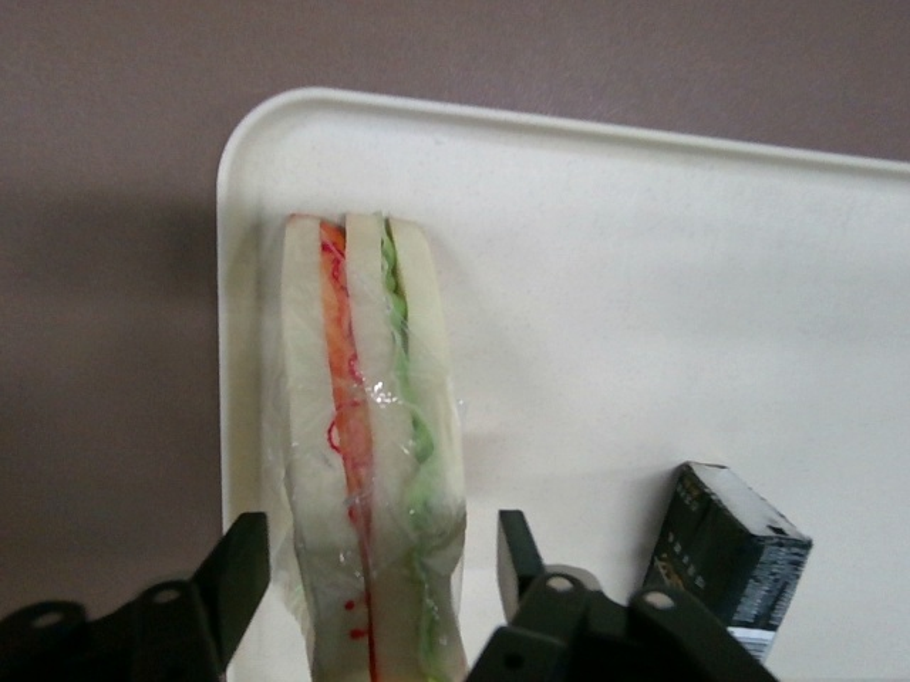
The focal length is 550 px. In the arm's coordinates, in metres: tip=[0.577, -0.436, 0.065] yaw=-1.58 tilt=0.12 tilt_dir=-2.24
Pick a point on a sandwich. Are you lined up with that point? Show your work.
Sandwich: at (374, 469)
Where the gripper would land: (418, 524)
Error right in the image ≈ -0.011 m
Error up in the image ≈ 0.025 m
Image right, in the arm's axes = (cos(yaw), sin(yaw)) = (cos(-1.58), sin(-1.58)) = (-0.009, -1.000)
Image up, in the arm's axes = (-sin(yaw), cos(yaw)) = (1.000, -0.009)
Move = error right * image right + error up * image up = -0.011 * (-0.009, -1.000) + 0.025 * (1.000, -0.009) = (0.025, 0.011) m
New position = tip + move = (0.577, -0.436) + (0.025, 0.011) = (0.602, -0.425) m
Distance to move = sqrt(0.025^2 + 0.011^2) = 0.027 m
Lined up (within 0.02 m)? 0.027 >= 0.02, so no
